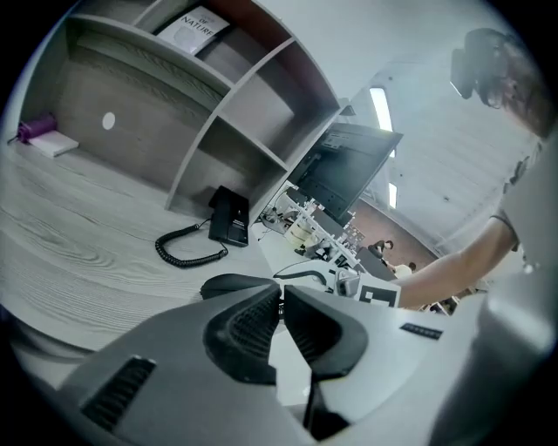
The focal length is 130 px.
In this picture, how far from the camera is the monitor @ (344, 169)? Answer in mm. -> 788
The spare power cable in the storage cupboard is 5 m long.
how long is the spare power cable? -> The spare power cable is 5 m long.
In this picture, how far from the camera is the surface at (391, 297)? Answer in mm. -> 133
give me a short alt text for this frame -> Gripper over a desk with shelves
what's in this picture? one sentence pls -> A fisheye view past a gripper's black fingertips, showing a pale wood-grain desk with shelves, a black object with a coiled cord, and a person at the right in a busy room.
